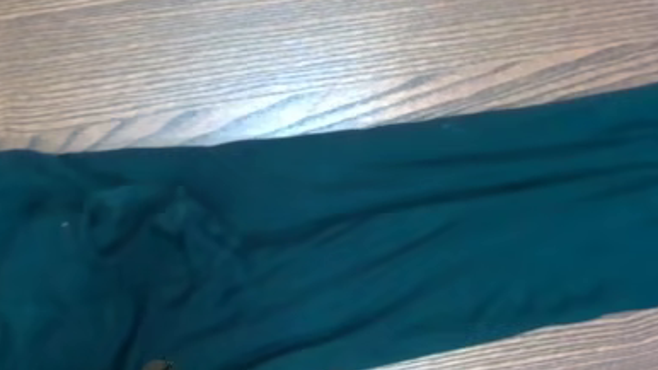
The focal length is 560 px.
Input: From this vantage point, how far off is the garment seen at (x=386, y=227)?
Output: Estimated at 16.7in.
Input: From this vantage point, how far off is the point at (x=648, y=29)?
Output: Estimated at 19.5in.
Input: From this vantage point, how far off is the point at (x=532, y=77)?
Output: Estimated at 18.4in.
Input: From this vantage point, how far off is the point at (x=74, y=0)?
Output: Estimated at 15.5in.
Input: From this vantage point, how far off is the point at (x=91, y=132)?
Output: Estimated at 15.2in.
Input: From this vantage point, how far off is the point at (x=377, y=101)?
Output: Estimated at 17.2in.
